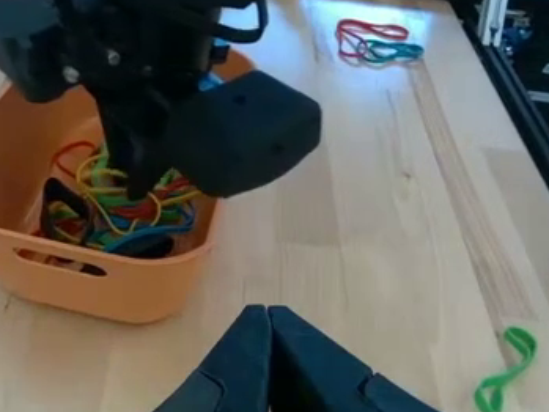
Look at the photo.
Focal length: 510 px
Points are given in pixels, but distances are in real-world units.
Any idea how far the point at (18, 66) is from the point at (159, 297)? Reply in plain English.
As the crow flies, the point at (18, 66) to the point at (159, 297) is 12.9 centimeters.
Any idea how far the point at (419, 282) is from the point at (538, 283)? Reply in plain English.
As the crow flies, the point at (419, 282) to the point at (538, 283) is 8.8 centimeters.
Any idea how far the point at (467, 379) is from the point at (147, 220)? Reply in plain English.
As the crow flies, the point at (467, 379) to the point at (147, 220) is 21.6 centimeters.
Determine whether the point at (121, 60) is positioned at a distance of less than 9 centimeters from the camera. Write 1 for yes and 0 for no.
0
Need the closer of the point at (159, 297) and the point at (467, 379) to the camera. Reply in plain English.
In the depth comparison of the point at (159, 297) and the point at (467, 379), the closer one is the point at (159, 297).
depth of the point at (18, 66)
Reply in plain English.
The point at (18, 66) is at a depth of 18.8 centimeters.
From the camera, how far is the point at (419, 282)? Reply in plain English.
The photo places the point at (419, 282) at a depth of 35.3 centimeters.
